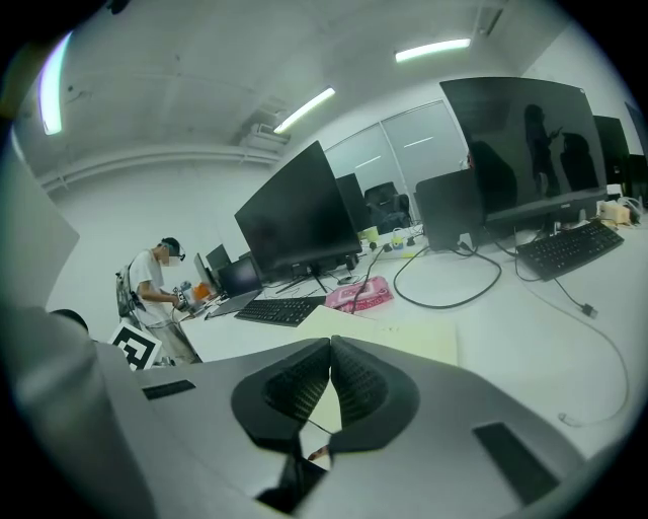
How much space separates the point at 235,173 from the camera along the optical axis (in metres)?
2.873

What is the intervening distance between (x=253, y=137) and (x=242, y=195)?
49.95 inches

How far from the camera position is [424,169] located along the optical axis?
226.6 cm

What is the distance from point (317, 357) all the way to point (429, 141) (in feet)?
11.350

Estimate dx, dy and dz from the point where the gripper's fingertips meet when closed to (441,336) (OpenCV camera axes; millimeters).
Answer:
(181, 61, 80)

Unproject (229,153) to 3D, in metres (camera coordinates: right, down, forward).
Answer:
(-1.884, -2.073, 2.319)

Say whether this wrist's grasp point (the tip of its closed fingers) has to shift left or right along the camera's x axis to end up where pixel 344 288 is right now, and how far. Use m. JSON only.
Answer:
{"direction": "right", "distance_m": 0.061}

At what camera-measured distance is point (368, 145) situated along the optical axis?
2548 millimetres

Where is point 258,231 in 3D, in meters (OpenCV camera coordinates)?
(-0.334, -0.143, 0.711)

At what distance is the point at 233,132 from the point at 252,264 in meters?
3.614

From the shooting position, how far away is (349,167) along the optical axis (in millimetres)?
2875

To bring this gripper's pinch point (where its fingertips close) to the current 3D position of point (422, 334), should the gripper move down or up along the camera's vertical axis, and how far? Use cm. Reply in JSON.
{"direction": "down", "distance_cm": 6.3}

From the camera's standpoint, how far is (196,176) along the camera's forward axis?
7.183 ft

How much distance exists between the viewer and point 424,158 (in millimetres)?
2188

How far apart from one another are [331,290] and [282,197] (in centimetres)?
39.4

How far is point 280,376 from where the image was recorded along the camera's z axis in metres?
0.059

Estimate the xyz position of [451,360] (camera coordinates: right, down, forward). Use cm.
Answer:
(16.1, 12.9, 14.5)

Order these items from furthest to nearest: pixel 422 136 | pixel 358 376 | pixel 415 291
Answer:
pixel 422 136 > pixel 415 291 > pixel 358 376

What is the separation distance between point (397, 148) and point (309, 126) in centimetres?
206.0

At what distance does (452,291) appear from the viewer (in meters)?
0.287

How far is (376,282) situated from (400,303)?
0.096 m

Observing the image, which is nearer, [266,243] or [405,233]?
[266,243]

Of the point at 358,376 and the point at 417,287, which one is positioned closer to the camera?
the point at 358,376

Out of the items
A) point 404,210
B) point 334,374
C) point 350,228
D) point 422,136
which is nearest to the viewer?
point 334,374

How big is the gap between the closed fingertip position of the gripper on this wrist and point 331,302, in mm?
311

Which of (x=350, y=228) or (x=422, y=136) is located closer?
(x=350, y=228)

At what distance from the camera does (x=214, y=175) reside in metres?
2.475
